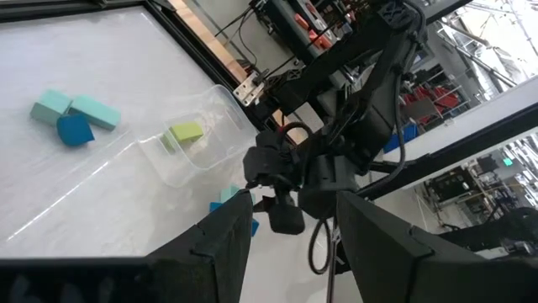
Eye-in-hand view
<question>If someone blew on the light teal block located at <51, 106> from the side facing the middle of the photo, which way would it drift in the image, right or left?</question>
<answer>Left.</answer>
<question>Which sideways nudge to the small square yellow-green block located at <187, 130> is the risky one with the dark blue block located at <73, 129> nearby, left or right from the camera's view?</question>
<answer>Left.</answer>
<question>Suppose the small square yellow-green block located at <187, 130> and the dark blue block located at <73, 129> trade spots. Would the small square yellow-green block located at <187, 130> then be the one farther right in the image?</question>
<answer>No.</answer>
